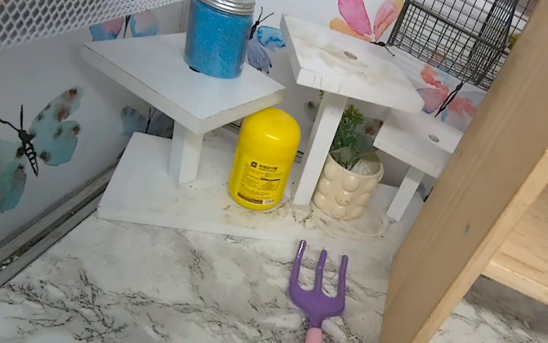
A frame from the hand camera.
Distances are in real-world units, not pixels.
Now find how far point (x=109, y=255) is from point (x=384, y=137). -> Estimated: 332 millimeters.
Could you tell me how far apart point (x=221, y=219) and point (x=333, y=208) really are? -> I'd say 151 millimeters.
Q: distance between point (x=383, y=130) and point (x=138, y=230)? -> Around 314 millimeters.
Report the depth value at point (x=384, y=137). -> The depth is 472 millimeters.
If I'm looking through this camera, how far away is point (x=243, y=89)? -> 470 millimeters from the camera.
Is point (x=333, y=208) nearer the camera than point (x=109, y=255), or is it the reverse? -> Point (x=109, y=255) is in front.
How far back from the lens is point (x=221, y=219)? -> The depth is 517 millimeters.
